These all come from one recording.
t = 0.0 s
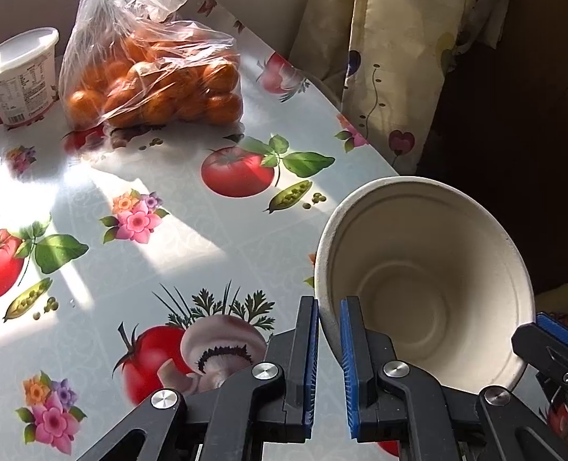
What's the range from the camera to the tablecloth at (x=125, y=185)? 27.0 centimetres
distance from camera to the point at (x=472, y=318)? 16.8 centimetres
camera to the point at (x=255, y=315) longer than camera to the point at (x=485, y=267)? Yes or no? yes
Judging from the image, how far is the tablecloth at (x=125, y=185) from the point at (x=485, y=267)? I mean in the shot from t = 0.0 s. 29.0 centimetres
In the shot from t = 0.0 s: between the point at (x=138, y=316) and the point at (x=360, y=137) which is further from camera the point at (x=360, y=137)
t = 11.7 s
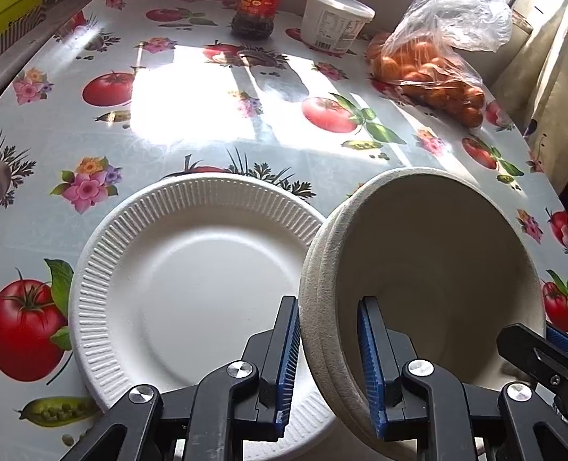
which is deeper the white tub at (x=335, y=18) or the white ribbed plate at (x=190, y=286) the white tub
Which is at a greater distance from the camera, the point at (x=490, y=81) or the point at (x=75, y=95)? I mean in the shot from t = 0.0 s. the point at (x=490, y=81)
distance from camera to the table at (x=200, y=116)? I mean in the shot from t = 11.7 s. 29.6 centimetres
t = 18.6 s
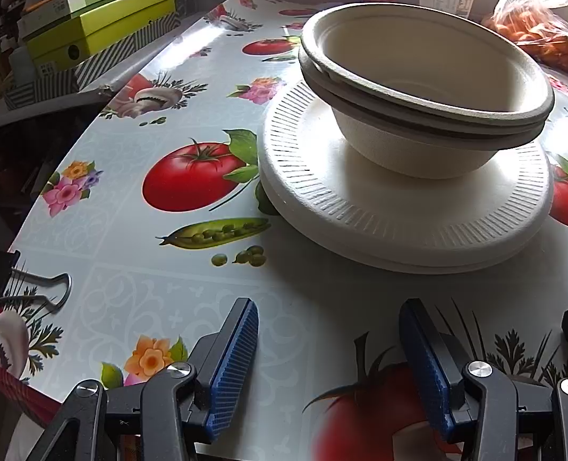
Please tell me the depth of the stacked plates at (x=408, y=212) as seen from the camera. 14.7 centimetres
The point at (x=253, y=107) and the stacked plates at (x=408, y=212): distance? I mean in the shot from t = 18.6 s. 16.3 centimetres
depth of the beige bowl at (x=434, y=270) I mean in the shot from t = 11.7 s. 16.6 centimetres
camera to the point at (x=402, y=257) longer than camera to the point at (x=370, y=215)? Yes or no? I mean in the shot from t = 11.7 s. yes
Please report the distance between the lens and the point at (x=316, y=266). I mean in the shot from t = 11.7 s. 10.7 centimetres
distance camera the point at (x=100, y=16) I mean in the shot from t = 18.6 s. 35.3 centimetres
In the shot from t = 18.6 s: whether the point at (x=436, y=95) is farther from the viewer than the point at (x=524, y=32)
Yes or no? no
